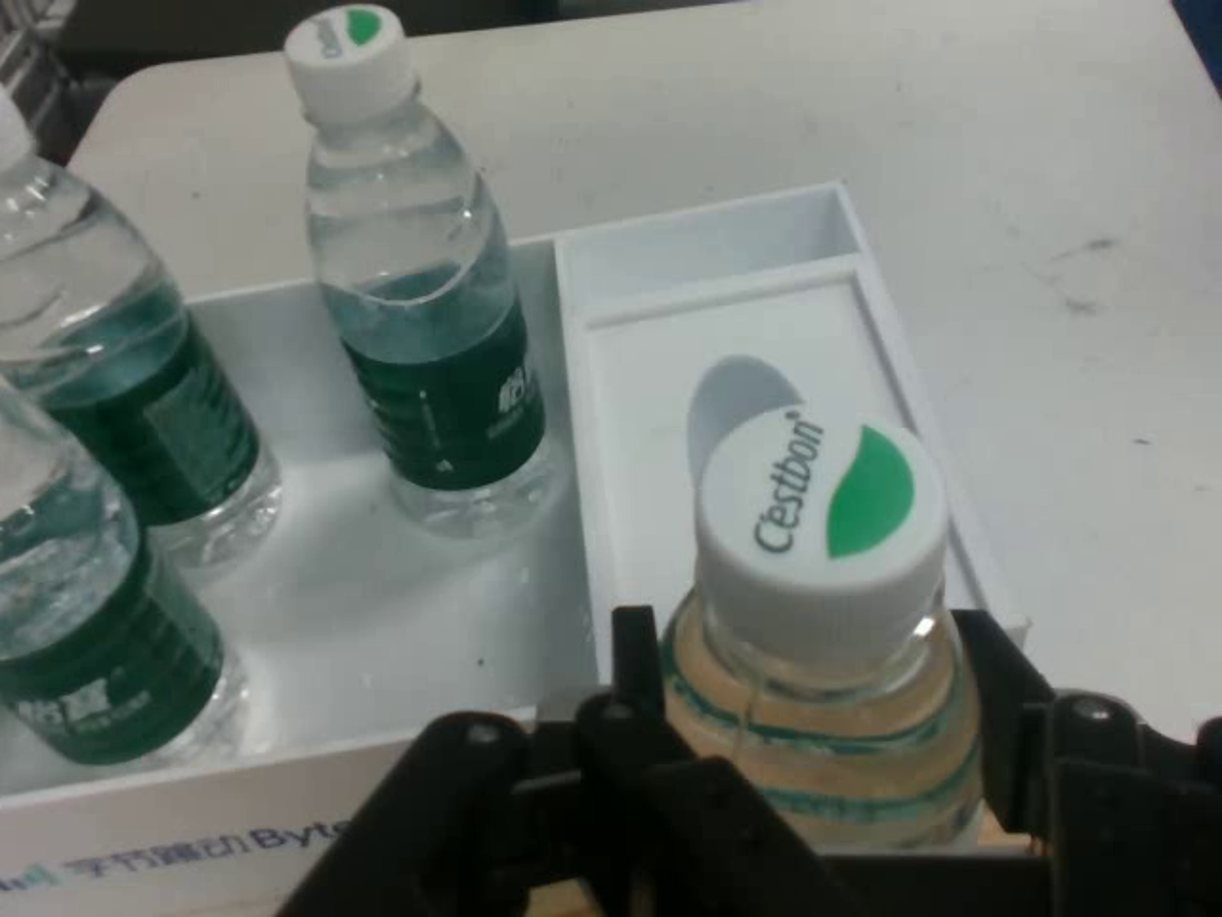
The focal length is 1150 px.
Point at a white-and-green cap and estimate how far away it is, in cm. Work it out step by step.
Pixel: (350, 58)
Edges: (295, 81), (407, 44)
Apparent size = sqrt((407 - 295)**2 + (81 - 44)**2) = 118 px
Actual size ~ 3.1 cm
Distance = focal length * actual size / apparent size = 1150 * 3.1 / 118 = 30.2 cm
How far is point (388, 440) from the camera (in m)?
0.396
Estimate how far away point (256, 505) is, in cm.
42.9
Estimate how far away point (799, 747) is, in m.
0.151
